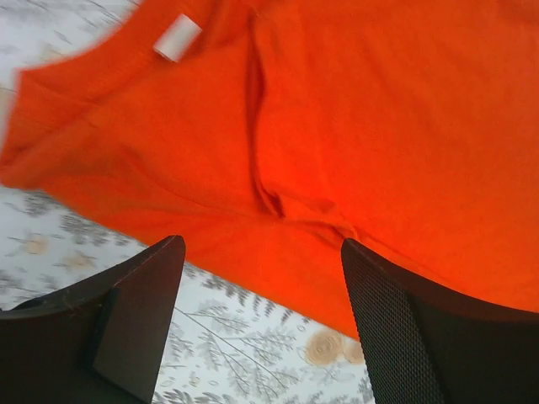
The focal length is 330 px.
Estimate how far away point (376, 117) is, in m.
0.265
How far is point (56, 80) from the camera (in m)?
0.195
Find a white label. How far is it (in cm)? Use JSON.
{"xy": [182, 33], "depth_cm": 20.3}
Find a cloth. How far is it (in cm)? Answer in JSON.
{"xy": [375, 122], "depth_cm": 26.5}
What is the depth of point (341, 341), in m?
0.315
